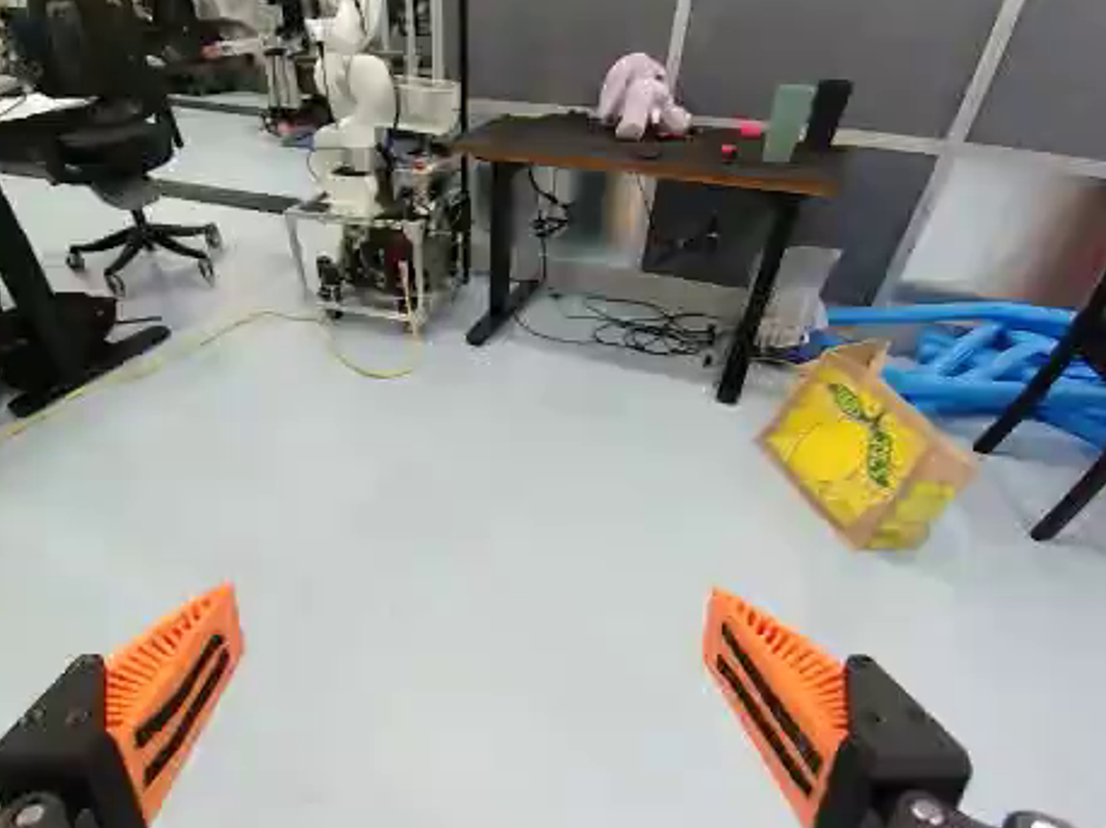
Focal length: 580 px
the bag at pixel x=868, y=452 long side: 0.45 m
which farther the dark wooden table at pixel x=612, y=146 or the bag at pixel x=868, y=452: the dark wooden table
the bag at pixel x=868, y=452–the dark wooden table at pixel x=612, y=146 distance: 1.05 m
